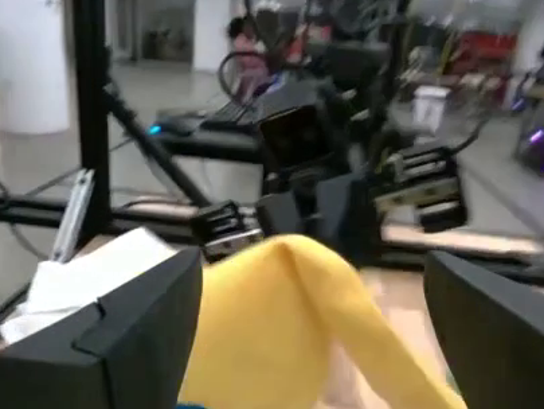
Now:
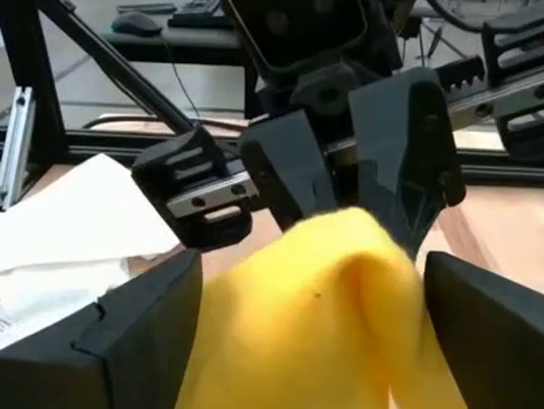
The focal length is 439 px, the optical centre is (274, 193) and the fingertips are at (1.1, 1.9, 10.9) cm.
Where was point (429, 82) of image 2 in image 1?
[362, 181]
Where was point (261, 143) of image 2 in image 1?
[266, 207]
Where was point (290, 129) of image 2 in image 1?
[283, 200]
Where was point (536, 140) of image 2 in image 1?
[442, 222]
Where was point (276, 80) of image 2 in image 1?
[280, 173]
